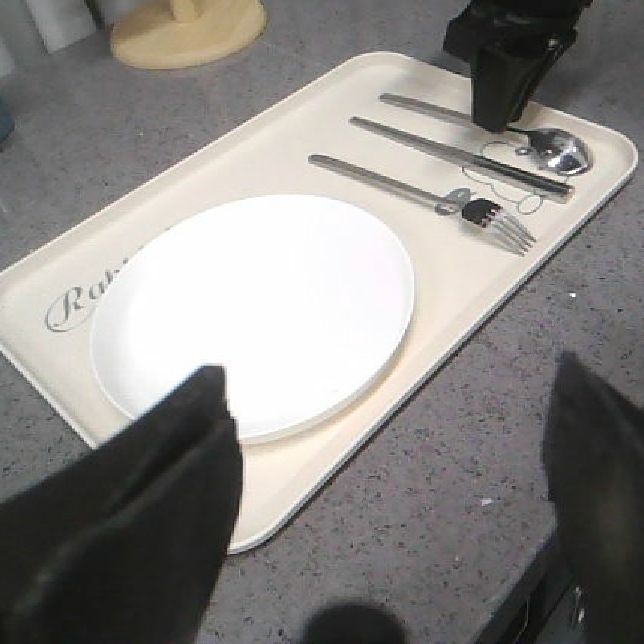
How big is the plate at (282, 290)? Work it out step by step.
True size ≈ 18.2 cm
Opposite edges: (93, 318), (409, 318)
Size in the image = 409 - 93 = 316 px
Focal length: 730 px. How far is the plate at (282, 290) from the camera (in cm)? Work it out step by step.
Depth = focal length × true size / size in the image = 730 × 18.2 / 316 = 42.0 cm
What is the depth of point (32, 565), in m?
0.06
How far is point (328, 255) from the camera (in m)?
0.46
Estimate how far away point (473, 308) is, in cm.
42.3
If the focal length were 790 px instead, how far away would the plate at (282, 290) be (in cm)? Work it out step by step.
Depth = focal length × true size / size in the image = 790 × 18.2 / 316 = 45.5 cm
